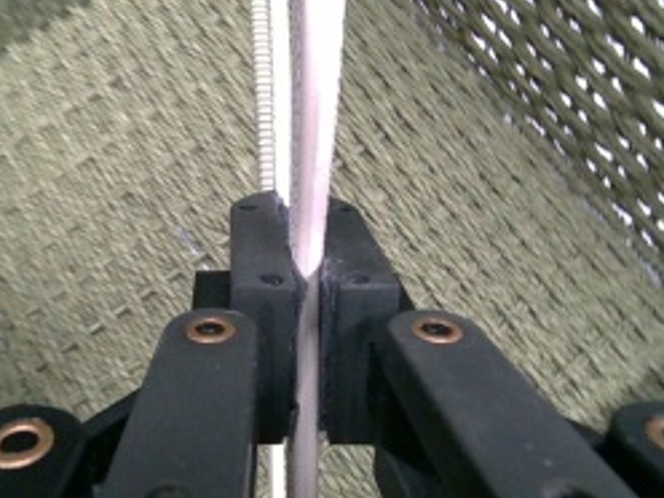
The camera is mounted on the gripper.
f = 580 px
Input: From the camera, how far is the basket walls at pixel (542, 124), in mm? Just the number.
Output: 269
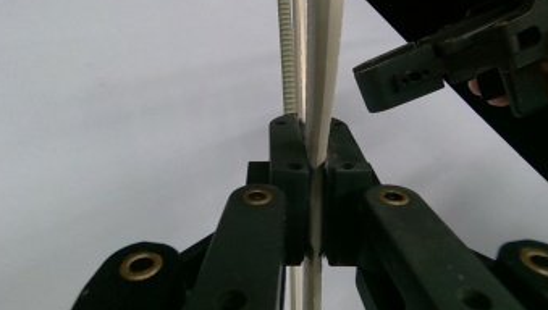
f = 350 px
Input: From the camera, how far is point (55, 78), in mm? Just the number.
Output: 241
